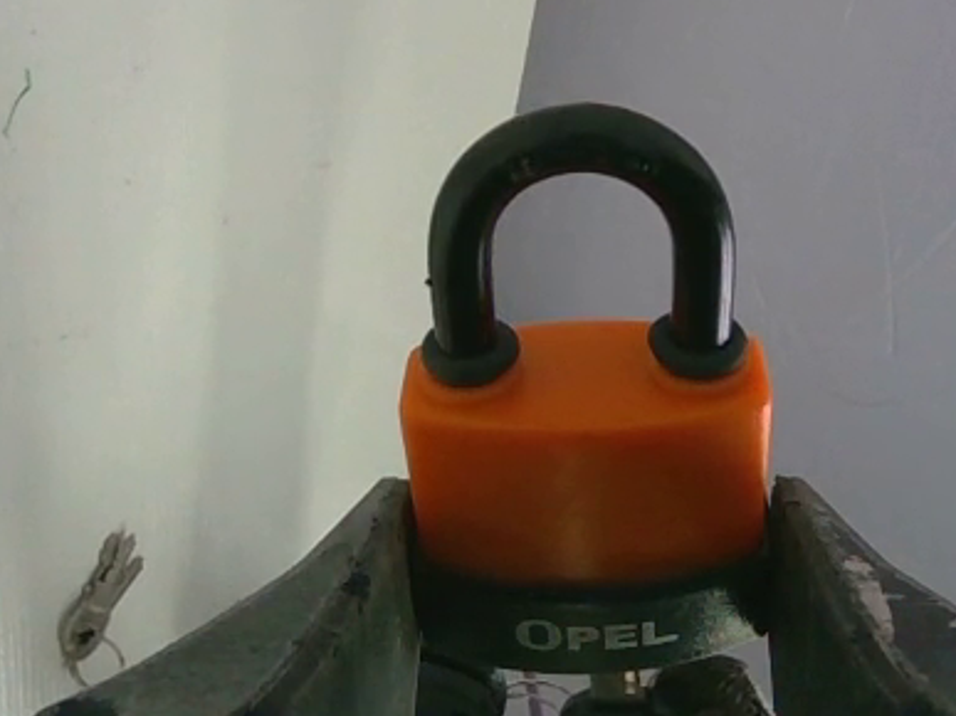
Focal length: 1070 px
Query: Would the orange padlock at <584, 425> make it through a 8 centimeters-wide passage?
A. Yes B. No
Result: A
